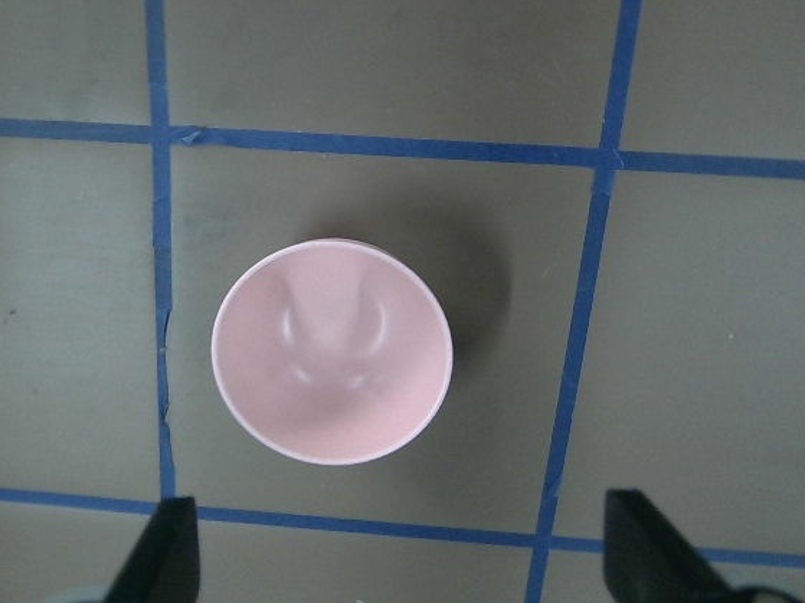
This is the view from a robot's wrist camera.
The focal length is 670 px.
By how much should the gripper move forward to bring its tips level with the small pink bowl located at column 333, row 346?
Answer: 217 mm
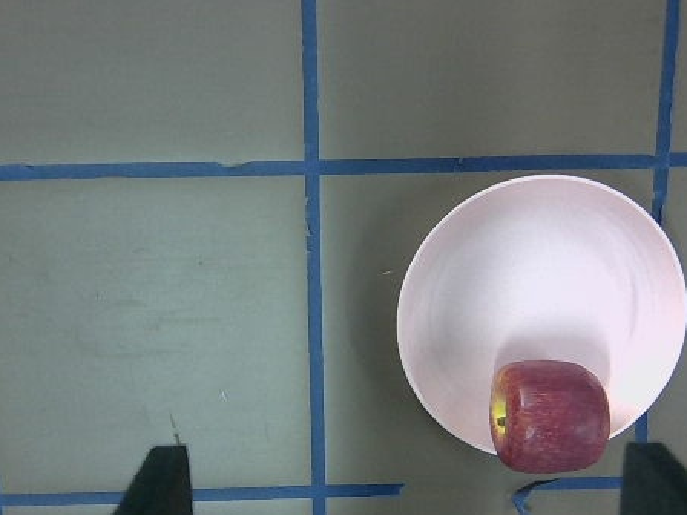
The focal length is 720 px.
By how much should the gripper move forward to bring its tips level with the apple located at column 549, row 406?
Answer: 270 mm
